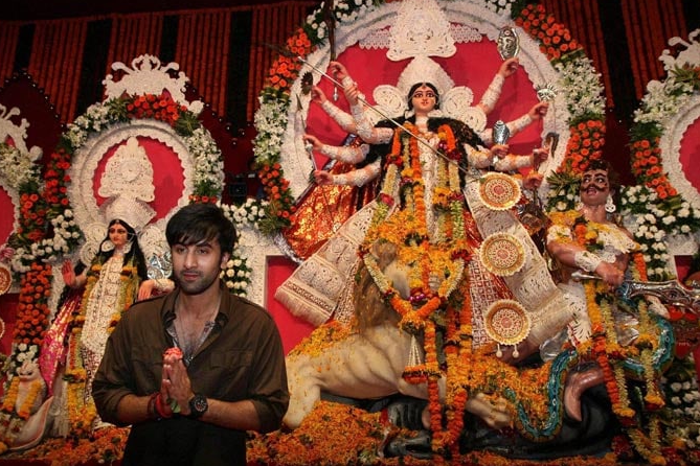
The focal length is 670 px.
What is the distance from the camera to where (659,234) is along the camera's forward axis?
209 inches

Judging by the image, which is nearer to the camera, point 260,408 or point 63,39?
point 260,408

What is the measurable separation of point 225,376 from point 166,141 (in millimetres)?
4448

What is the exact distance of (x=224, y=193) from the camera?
6.29 meters

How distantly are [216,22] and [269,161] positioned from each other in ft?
6.66

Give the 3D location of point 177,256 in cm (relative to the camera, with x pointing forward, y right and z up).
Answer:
(250, -64, -9)

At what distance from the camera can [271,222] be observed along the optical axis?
575 centimetres

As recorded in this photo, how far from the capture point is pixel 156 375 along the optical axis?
236cm

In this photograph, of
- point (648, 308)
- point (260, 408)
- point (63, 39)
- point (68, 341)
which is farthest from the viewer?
point (63, 39)

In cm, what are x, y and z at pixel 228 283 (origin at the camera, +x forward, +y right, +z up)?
(570, -103, -43)

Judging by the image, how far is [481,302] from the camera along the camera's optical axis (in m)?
4.86

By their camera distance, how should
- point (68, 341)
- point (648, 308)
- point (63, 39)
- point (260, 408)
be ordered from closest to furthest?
point (260, 408) < point (648, 308) < point (68, 341) < point (63, 39)

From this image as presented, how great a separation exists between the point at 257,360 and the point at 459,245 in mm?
2562

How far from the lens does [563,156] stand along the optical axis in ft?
18.5

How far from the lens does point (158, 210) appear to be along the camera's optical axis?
621cm

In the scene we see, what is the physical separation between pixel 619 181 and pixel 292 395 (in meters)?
3.34

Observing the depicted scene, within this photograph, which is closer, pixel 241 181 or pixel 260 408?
pixel 260 408

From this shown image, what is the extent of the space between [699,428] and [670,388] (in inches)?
19.4

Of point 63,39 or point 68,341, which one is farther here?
point 63,39

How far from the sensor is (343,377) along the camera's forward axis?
181 inches

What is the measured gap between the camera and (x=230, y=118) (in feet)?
21.6

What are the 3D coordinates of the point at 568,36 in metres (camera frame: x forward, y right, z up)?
(5.94, 1.94, 1.75)

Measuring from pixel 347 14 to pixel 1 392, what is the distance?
463cm
